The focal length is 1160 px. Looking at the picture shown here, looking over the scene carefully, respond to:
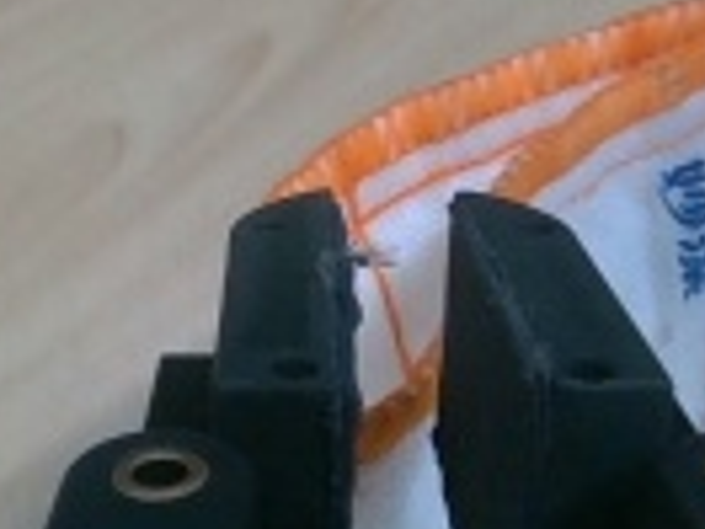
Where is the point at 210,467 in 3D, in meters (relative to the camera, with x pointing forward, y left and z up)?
(0.071, 0.009, -0.012)

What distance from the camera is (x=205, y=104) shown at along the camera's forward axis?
272 millimetres

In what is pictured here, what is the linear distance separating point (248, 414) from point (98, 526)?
0.01m

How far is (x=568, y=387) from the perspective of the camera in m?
0.07

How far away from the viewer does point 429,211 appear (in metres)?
0.12

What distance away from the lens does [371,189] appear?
12.2 centimetres

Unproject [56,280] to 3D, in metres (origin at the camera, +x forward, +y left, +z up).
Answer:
(0.231, 0.060, -0.003)

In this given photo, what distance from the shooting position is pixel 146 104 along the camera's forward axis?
0.27 metres

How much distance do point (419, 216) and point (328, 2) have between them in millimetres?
196

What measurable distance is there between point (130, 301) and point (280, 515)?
158 millimetres

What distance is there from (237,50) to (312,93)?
23 mm

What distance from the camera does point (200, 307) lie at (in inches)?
9.04

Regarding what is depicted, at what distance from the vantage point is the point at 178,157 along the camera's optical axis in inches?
10.19

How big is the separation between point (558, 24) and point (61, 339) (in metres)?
0.16

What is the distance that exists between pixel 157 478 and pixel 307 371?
1.2 cm

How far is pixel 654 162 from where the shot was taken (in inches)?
5.38

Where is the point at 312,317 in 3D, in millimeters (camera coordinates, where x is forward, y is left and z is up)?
(82, 3, -4)

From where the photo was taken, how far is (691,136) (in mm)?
139
